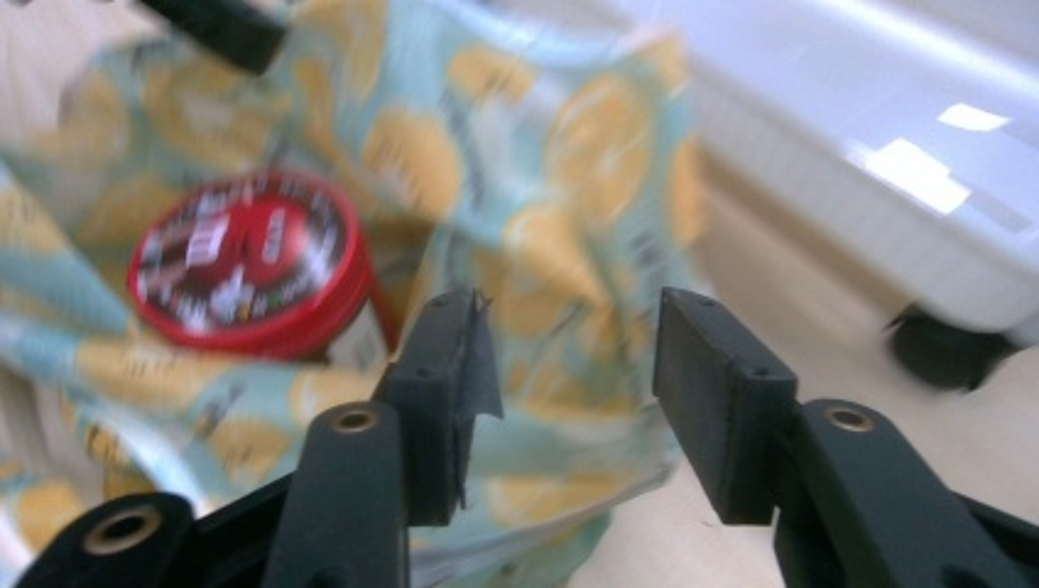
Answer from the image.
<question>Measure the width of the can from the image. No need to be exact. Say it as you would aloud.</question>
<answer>Sixty-six millimetres</answer>
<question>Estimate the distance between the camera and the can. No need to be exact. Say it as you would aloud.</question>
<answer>One hundred forty-five millimetres</answer>
